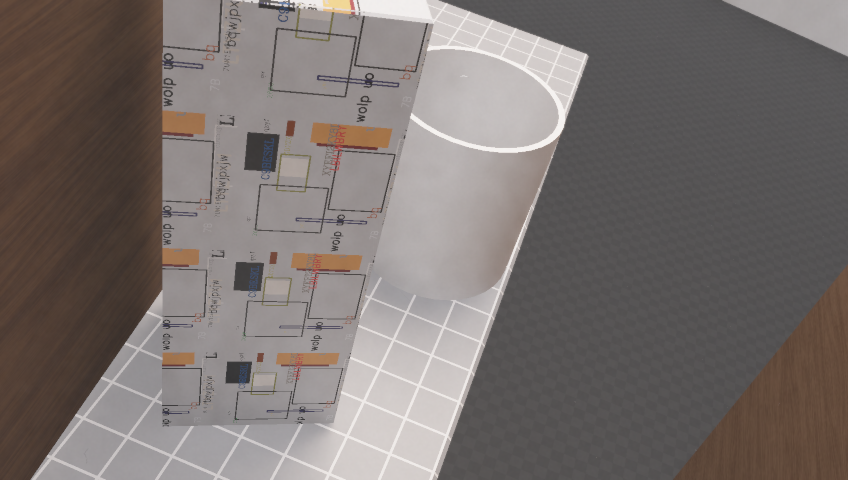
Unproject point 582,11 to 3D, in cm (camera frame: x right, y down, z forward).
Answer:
(48.7, -70.2, 250.0)

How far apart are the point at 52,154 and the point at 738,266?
1.702 meters

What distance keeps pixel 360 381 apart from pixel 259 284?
10.4 centimetres

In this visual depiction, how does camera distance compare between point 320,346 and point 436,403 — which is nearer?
point 320,346

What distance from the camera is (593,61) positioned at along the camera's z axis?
7.481ft

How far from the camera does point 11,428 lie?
10.83 inches

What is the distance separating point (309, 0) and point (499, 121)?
0.756 feet

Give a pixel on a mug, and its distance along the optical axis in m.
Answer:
[463, 184], 0.365 m

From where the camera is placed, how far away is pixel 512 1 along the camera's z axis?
244.3 cm

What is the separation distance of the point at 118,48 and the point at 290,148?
0.071m

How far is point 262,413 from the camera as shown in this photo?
33.6 cm

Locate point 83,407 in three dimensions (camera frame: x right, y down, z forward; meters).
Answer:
(-0.138, 0.068, 0.330)

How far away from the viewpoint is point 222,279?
0.277 meters

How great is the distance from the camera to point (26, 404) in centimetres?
28.0

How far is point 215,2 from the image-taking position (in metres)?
0.206

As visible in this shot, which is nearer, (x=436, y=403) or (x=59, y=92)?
(x=59, y=92)

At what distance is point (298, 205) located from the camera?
0.259 metres

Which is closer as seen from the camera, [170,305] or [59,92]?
[59,92]
